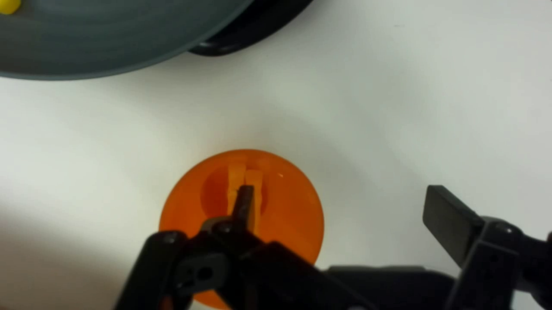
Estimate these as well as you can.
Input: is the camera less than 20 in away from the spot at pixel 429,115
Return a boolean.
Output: true
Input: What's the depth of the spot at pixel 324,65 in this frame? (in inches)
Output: 9 in
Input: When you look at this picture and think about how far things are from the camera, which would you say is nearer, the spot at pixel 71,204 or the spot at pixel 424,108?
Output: the spot at pixel 71,204
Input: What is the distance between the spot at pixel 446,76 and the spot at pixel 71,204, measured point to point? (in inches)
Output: 11 in
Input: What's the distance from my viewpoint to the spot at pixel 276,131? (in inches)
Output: 9 in
